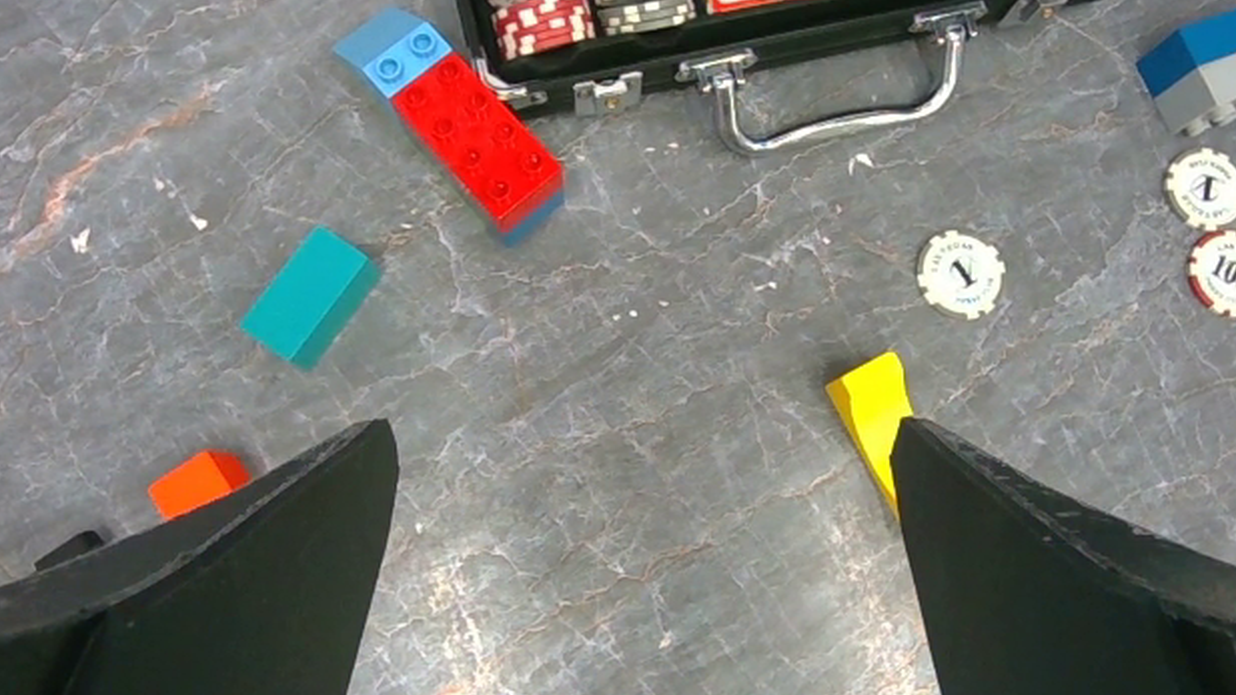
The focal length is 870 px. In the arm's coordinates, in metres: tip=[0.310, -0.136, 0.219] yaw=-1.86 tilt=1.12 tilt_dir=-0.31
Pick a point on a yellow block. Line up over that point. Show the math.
Yellow block: pixel (868, 393)
Going straight down, the gripper lands at: (622, 500)
Gap right in the picture ~ 0.098 m
Gap up in the picture ~ 0.040 m
Picture right, in the arm's axes = (cos(yaw), sin(yaw)) = (cos(-1.86), sin(-1.86)) = (-0.285, -0.958)
Picture up, in the arm's axes = (-sin(yaw), cos(yaw)) = (0.958, -0.285)
Move = gap right * picture right + gap up * picture up = 0.098 * (-0.285, -0.958) + 0.040 * (0.958, -0.285) = (0.010, -0.105) m
New position = tip + move = (0.310, -0.136) + (0.010, -0.105) = (0.320, -0.241) m
Distance to move = sqrt(0.010**2 + (-0.105)**2) = 0.105 m
Lined up to begin with (within 0.02 m)? 0.105 >= 0.02, so no
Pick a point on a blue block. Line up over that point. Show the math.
Blue block: pixel (307, 303)
Going straight down, the gripper lands at: (622, 500)
Gap right in the picture ~ -0.122 m
Gap up in the picture ~ 0.072 m
Picture right, in the arm's axes = (cos(yaw), sin(yaw)) = (cos(-1.86), sin(-1.86)) = (-0.285, -0.958)
Picture up, in the arm's axes = (-sin(yaw), cos(yaw)) = (0.958, -0.285)
Move = gap right * picture right + gap up * picture up = -0.122 * (-0.285, -0.958) + 0.072 * (0.958, -0.285) = (0.104, 0.096) m
New position = tip + move = (0.310, -0.136) + (0.104, 0.096) = (0.414, -0.040) m
Distance to move = sqrt(0.104**2 + 0.096**2) = 0.142 m
Lined up to begin with (within 0.02 m)? 0.142 >= 0.02, so no
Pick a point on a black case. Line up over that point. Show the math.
Black case: pixel (589, 79)
Going straight down, the gripper lands at: (622, 500)
Gap right in the picture ~ -0.014 m
Gap up in the picture ~ 0.164 m
Picture right, in the arm's axes = (cos(yaw), sin(yaw)) = (cos(-1.86), sin(-1.86)) = (-0.285, -0.958)
Picture up, in the arm's axes = (-sin(yaw), cos(yaw)) = (0.958, -0.285)
Move = gap right * picture right + gap up * picture up = -0.014 * (-0.285, -0.958) + 0.164 * (0.958, -0.285) = (0.161, -0.033) m
New position = tip + move = (0.310, -0.136) + (0.161, -0.033) = (0.471, -0.169) m
Distance to move = sqrt(0.161**2 + (-0.033)**2) = 0.164 m
Lined up to begin with (within 0.02 m)? 0.164 >= 0.02, so no
